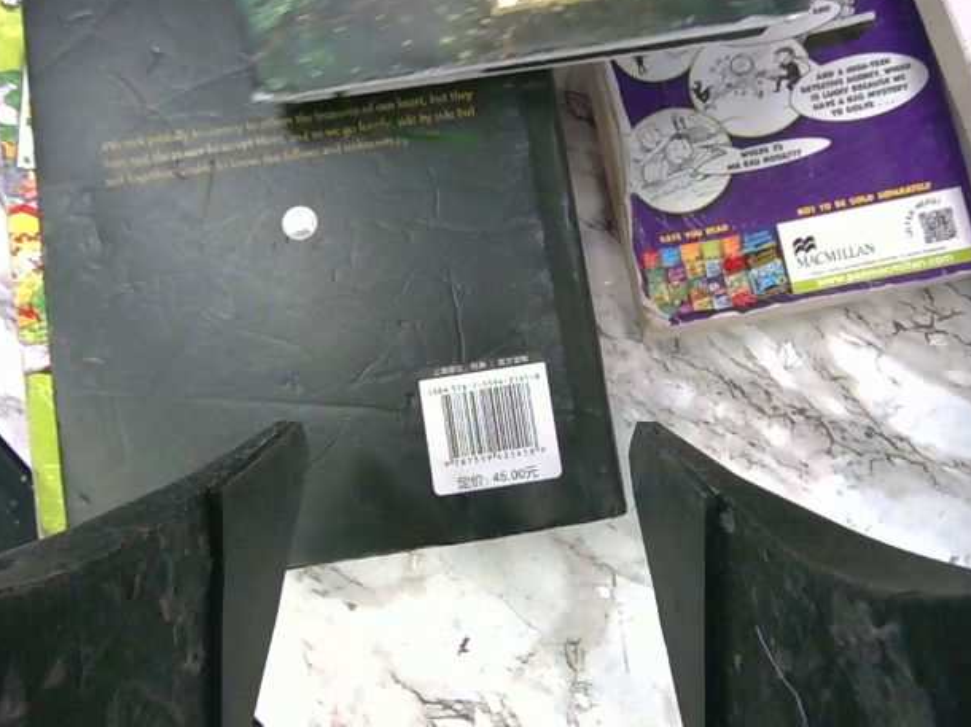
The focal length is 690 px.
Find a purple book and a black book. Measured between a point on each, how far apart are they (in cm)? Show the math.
Purple book: pixel (791, 193), depth ≈ 26.3 cm
Black book: pixel (314, 258), depth ≈ 19.1 cm
Difference across the image ≈ 16.7 cm
Depth difference = 26.3 - 19.1 = 7.2 cm
Total distance = √(difference across the image² + depth difference²) = √(16.7² + 7.2²) = 18.2 cm
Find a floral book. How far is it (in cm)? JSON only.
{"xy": [10, 137], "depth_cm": 20.8}
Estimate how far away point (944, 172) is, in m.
0.256
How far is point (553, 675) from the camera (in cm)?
28.8
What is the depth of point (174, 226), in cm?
19.3
